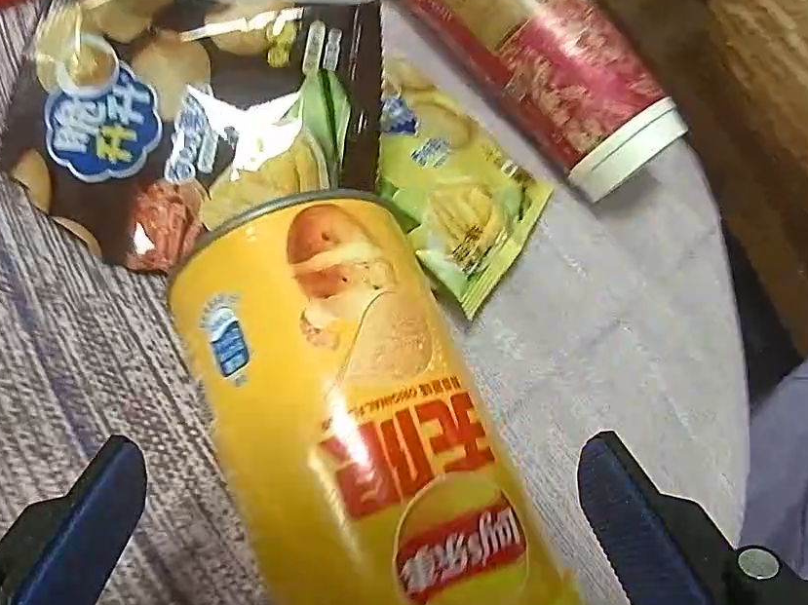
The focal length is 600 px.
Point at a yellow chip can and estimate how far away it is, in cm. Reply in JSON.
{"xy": [362, 457], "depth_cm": 11.3}
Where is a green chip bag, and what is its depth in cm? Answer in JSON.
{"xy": [459, 204], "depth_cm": 23.6}
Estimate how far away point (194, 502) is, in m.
0.155
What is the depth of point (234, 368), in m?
0.127
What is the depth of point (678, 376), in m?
0.248
